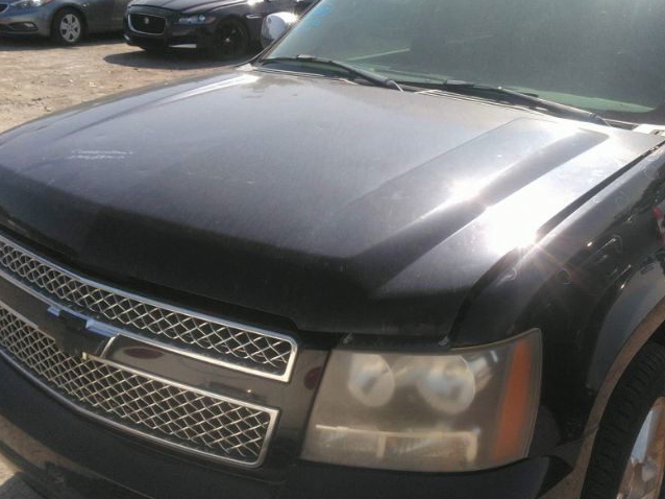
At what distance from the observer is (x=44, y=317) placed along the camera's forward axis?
221 centimetres

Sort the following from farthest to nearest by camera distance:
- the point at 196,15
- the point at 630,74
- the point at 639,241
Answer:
1. the point at 196,15
2. the point at 630,74
3. the point at 639,241

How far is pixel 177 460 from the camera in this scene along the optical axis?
1.98 metres

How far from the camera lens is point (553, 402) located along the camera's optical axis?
1840 mm

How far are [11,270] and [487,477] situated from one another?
1.32 m

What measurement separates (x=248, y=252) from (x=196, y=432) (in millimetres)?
406

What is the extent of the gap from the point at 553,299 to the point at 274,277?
58 centimetres

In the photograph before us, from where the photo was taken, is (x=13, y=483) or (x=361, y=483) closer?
(x=361, y=483)

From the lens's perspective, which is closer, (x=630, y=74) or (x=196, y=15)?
(x=630, y=74)

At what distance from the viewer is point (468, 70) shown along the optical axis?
3.04m

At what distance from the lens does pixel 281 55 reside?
3491mm

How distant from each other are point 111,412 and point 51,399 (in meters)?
0.21

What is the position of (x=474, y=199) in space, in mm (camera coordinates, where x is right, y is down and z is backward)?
(327, -114, -2048)

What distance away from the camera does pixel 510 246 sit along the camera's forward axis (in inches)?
73.6

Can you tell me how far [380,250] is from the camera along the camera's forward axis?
1.85 m

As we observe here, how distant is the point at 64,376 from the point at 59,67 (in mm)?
10793

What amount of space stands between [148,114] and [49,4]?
1242cm

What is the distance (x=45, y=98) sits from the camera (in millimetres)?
10059

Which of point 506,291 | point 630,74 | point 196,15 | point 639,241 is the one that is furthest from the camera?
point 196,15

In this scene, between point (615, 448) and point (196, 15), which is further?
point (196, 15)

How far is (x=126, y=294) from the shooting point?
6.62ft

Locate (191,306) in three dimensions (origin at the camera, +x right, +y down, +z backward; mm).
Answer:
(-294, 118, -1931)

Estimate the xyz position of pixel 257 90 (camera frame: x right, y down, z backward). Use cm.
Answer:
(-24, -53, -300)
